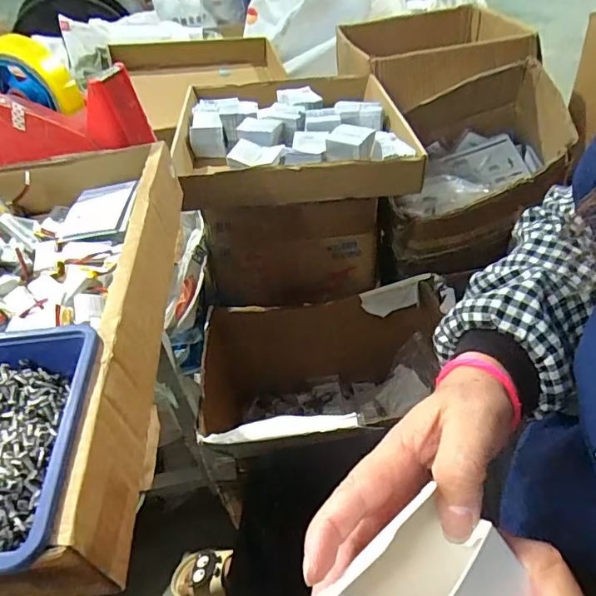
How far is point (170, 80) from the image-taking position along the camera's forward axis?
1.202 metres

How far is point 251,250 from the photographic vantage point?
872 millimetres

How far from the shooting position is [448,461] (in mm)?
211

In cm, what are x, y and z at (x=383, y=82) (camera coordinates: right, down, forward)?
(16.8, -42.3, 95.9)

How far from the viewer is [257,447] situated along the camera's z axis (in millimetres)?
700

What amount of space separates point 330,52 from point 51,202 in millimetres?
1095

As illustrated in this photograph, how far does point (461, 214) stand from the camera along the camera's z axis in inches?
31.18

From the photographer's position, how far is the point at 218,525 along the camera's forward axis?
97.5 cm

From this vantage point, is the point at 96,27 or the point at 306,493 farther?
the point at 96,27

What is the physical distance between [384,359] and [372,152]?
19.77 inches

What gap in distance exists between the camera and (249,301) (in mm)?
936

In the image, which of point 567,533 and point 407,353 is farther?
point 407,353

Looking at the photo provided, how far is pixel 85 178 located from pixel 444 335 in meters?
0.339

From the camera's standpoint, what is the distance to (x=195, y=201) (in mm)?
682

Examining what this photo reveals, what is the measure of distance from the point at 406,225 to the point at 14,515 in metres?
0.709

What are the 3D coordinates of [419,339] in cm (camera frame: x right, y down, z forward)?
(23.3, 7.9, 93.1)

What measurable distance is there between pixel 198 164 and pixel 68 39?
1016 millimetres

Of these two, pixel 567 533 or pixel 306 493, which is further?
pixel 306 493

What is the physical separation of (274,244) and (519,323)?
61.5 centimetres

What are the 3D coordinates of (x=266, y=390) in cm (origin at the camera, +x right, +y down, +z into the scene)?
(-6.7, 20.0, 105.0)

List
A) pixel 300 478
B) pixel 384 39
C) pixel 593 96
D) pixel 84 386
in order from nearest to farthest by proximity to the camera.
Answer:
1. pixel 84 386
2. pixel 300 478
3. pixel 593 96
4. pixel 384 39

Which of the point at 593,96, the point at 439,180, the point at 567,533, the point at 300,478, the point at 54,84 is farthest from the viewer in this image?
the point at 593,96

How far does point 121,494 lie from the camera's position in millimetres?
233
